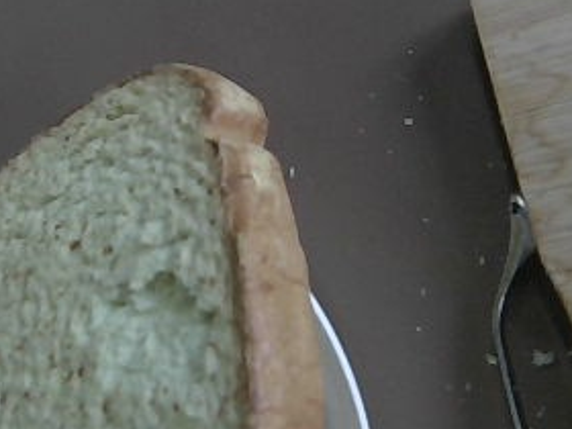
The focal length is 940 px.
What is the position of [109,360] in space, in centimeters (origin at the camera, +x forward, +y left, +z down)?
(20.4, 3.8, 3.1)

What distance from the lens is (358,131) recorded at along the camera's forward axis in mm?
307

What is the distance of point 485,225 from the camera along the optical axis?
0.291 meters

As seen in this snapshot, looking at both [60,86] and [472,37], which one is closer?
[472,37]

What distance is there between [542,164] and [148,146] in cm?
11.6

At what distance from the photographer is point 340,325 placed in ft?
1.007

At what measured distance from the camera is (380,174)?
0.303 m

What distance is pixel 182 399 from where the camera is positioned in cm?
19.3

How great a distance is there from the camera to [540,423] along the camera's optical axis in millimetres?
282

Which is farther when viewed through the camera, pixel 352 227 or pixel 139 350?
pixel 352 227

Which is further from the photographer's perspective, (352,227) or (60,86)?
(60,86)

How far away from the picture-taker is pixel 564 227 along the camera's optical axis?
26.4 centimetres

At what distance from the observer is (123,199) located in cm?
20.9

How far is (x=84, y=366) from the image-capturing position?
207mm

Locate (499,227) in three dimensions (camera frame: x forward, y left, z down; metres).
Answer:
(0.289, -0.063, 0.003)

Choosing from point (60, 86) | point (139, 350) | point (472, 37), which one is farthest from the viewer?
point (60, 86)

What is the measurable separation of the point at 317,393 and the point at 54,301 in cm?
6.7

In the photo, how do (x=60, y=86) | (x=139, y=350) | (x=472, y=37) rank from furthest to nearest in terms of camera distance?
(x=60, y=86) > (x=472, y=37) > (x=139, y=350)

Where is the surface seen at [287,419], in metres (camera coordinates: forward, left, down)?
(0.178, 0.000, 0.037)

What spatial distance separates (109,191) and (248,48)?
12.5cm

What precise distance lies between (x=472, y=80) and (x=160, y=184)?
128 millimetres

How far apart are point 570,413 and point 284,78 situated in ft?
0.434

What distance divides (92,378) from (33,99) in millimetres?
176
